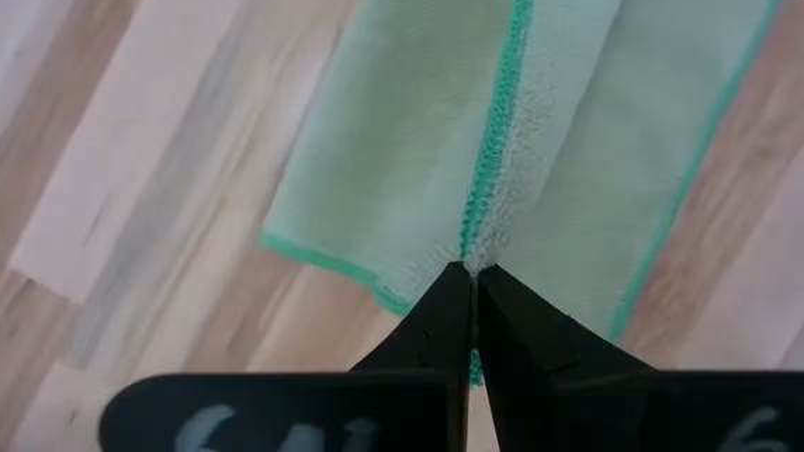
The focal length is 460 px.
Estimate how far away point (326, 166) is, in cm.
21.8
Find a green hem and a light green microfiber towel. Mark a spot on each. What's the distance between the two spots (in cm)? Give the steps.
Green hem: pixel (730, 89), depth ≈ 21.2 cm
Light green microfiber towel: pixel (446, 184), depth ≈ 21.5 cm
Offset across the image ≈ 14.1 cm
Depth offset = 21.5 - 21.2 = 0.3 cm
Total distance = √(offset across the image² + depth offset²) = √(14.1² + 0.3²) = 14.1 cm
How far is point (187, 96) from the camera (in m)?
0.220
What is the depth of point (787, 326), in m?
0.215
